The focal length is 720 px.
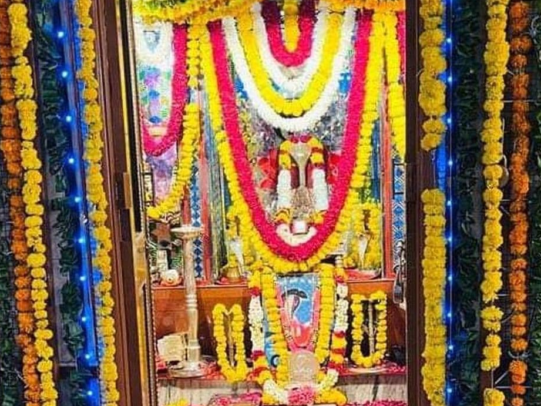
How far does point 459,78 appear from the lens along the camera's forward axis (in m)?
2.25

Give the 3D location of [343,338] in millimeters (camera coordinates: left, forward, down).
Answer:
(-467, 4576, 870)

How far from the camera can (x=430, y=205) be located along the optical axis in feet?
7.66

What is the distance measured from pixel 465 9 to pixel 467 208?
63 centimetres

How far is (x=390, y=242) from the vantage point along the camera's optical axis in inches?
185

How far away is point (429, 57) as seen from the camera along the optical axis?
89.2 inches

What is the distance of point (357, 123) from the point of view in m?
4.59

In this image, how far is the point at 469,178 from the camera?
229 cm

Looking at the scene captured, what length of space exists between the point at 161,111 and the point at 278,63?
835mm

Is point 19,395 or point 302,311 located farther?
point 302,311

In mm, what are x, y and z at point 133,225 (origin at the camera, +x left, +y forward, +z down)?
(489, 2549, 80)

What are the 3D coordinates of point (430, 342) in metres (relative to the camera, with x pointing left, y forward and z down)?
(-0.54, 2.42, 0.47)

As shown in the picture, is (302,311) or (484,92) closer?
(484,92)

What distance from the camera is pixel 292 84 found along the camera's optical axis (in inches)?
180

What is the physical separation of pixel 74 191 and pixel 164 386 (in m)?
2.45

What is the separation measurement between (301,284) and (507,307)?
2.32 meters

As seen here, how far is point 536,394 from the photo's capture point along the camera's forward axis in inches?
93.2

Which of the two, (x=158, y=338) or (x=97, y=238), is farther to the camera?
(x=158, y=338)

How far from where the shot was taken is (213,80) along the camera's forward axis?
4.60 m

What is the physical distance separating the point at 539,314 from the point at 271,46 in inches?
108

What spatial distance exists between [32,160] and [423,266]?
1.33 metres
